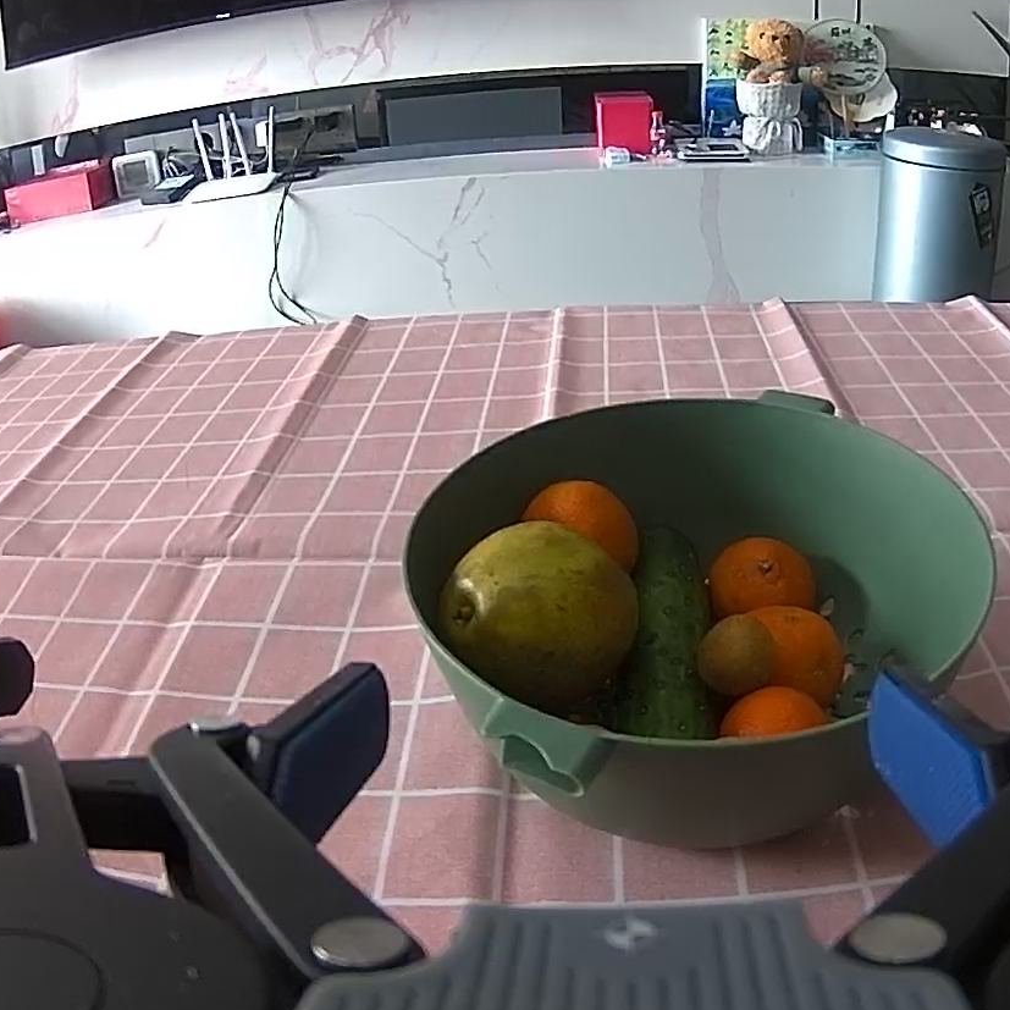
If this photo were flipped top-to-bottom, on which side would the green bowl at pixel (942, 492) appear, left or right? right
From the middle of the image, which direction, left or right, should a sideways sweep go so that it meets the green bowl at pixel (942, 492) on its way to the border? right
